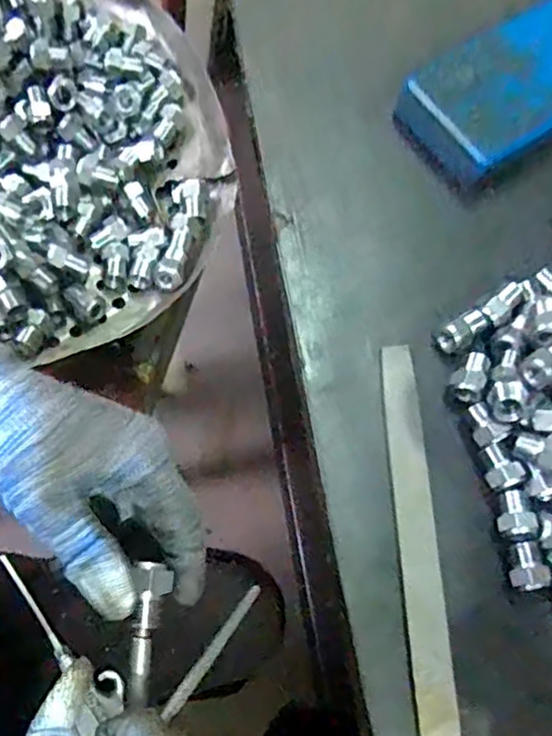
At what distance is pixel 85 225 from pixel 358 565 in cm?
33.0

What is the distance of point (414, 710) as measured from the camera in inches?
14.51

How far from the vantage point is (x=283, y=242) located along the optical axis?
497 mm

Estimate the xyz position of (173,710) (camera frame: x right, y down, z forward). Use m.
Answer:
(-0.045, 0.153, 0.267)

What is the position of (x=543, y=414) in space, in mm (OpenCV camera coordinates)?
(163, 33, 437)

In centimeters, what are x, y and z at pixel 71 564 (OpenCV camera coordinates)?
(-8.0, 7.7, 24.0)

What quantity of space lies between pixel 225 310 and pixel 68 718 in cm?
92.4

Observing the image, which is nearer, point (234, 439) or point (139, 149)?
point (139, 149)

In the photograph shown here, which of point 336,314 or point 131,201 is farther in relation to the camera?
point 131,201

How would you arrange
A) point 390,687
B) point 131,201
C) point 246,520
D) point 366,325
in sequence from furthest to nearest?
point 246,520, point 131,201, point 366,325, point 390,687

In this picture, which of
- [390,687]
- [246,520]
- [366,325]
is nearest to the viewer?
[390,687]

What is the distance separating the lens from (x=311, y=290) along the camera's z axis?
1.606ft

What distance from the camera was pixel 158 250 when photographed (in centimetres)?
51.1

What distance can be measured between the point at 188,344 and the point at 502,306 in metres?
0.701

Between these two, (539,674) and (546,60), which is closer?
(539,674)

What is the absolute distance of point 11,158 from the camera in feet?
1.745

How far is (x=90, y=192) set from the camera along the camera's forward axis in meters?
0.524

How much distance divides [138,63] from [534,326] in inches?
14.40

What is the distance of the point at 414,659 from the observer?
38.2cm

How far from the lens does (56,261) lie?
1.534ft

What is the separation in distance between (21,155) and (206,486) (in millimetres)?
588

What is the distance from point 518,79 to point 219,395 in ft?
2.045

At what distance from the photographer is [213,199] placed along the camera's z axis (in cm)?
55.2
